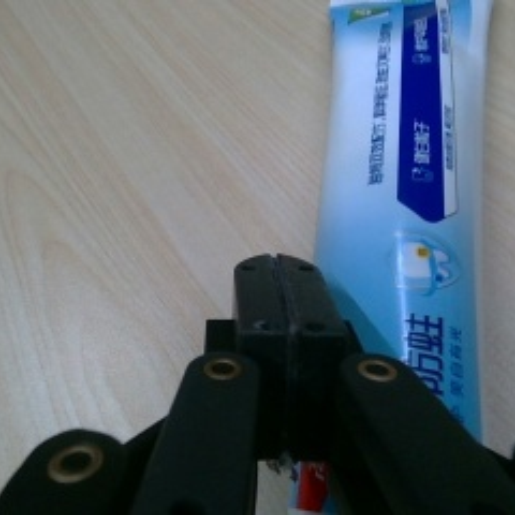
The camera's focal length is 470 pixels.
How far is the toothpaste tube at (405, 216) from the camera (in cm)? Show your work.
Actual size ≈ 3.9 cm
Edges: (321, 214), (480, 218)
Size in pixels = √((480 − 321)² + (218 − 214)²) = 159 px
Distance = focal length × actual size ÷ size in pixels = 470 × 3.9 ÷ 159 = 11.5 cm
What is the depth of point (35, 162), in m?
0.188
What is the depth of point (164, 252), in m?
0.156
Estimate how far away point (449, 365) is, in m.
0.102
